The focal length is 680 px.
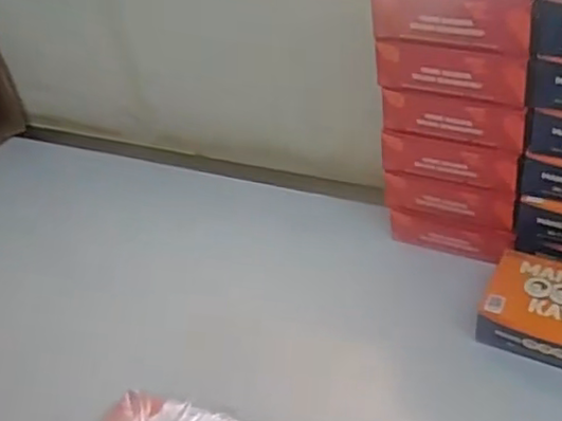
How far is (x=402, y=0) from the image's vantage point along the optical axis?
715mm

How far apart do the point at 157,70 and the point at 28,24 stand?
25.5 centimetres

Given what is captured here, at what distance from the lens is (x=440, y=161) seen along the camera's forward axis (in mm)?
830

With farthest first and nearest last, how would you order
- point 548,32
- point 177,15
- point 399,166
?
1. point 177,15
2. point 399,166
3. point 548,32

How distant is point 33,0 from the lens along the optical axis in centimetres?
119.4

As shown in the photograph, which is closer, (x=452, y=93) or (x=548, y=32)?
(x=548, y=32)

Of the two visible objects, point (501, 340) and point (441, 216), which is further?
point (441, 216)

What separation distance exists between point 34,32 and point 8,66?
0.314 feet

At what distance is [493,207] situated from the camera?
823 millimetres

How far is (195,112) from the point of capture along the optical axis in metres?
1.174

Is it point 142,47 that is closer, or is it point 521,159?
point 521,159

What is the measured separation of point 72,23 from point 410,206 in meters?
0.663

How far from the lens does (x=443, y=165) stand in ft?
2.721

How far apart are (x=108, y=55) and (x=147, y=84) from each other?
0.264 ft

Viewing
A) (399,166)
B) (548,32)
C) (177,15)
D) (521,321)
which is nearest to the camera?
(548,32)

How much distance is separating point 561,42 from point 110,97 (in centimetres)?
81.8

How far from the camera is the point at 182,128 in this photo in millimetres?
1205

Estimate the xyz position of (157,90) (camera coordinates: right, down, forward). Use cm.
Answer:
(-20.2, -20.0, 117.6)

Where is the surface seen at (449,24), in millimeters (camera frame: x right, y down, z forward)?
(178, -196, 702)

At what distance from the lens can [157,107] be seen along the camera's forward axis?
3.921 feet

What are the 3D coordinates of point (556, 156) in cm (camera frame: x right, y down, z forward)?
(31.5, -6.3, 74.4)

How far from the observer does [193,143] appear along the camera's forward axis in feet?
4.008

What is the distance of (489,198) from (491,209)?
17 millimetres
